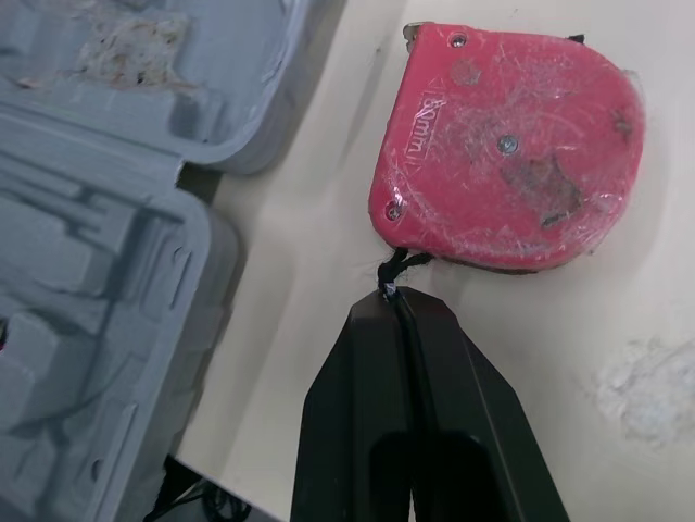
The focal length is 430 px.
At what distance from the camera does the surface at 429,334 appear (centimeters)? About 7.6 cm.
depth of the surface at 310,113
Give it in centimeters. It's roughly 11.9 cm from the lens.
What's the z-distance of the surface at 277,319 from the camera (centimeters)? 11.5 cm or so.
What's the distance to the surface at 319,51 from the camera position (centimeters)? Somewhere near 12.1 cm.
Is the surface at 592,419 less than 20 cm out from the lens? yes
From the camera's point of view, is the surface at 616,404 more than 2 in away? yes
